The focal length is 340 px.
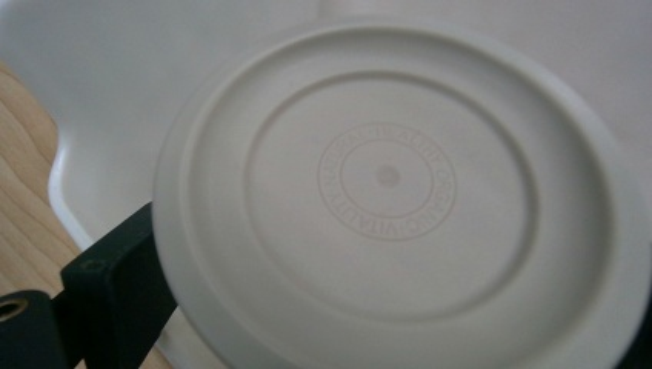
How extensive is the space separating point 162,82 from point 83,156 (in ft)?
0.120

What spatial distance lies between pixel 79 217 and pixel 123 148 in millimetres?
35

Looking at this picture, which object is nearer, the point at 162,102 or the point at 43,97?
the point at 43,97

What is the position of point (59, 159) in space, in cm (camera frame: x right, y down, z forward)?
(-8.1, -0.8, 10.1)

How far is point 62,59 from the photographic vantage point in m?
0.093

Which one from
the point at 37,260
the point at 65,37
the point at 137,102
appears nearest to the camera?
the point at 65,37

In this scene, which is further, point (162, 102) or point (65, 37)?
point (162, 102)

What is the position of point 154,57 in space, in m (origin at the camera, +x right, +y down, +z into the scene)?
(-0.059, -0.044, 0.114)

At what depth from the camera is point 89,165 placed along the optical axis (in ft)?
0.361

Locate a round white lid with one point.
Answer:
(392, 200)

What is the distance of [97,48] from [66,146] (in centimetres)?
3.1

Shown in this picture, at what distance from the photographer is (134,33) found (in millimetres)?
105

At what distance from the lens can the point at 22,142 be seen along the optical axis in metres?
0.172

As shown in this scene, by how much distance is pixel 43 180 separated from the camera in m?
0.160

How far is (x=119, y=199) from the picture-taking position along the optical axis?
0.126 meters

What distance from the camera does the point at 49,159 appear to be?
166mm

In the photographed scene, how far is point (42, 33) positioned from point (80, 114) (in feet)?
0.080

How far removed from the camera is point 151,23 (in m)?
0.108
